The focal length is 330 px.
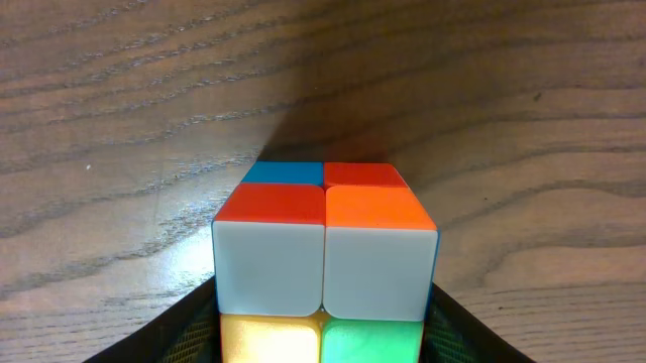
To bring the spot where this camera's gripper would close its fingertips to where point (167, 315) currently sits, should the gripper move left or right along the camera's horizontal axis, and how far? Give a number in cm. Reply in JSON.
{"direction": "left", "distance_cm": 3.3}

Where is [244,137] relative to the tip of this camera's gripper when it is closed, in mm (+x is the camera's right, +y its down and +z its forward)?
(-26, -50, 20)

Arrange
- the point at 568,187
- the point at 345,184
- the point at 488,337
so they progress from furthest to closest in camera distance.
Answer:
the point at 568,187, the point at 345,184, the point at 488,337

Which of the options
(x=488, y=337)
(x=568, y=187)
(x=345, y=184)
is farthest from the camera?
(x=568, y=187)

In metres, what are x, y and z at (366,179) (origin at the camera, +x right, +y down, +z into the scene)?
(0.014, 0.000, 0.100)

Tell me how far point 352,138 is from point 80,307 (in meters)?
0.134

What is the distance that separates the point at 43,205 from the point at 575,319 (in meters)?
0.220

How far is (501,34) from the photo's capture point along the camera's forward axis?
104mm

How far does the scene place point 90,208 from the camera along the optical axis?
12.3 centimetres

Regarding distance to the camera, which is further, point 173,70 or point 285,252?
point 173,70

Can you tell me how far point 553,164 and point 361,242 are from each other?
0.090m

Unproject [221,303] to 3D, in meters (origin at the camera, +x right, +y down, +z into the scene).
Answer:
(-0.024, 0.029, 0.078)

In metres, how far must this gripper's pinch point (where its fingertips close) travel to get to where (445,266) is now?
0.062

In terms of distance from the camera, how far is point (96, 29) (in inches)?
4.11

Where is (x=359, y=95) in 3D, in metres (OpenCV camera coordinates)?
(0.013, -0.029, 0.110)

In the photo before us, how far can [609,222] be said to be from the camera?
0.124 metres

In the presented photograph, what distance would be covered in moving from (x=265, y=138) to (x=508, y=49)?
0.085m

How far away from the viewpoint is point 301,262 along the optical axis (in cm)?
7.4

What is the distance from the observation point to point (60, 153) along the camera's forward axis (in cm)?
11.7

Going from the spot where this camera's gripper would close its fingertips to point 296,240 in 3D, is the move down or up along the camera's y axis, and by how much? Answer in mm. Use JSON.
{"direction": "up", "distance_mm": 21}

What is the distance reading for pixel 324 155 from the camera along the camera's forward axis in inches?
4.59

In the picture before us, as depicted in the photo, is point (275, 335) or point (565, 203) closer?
point (275, 335)

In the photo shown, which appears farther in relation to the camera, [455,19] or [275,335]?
[455,19]

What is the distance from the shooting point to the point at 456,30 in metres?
0.104

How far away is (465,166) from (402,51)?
0.047m

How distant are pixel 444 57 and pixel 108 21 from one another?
10.9 cm

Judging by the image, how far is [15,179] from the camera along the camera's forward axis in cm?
12.0
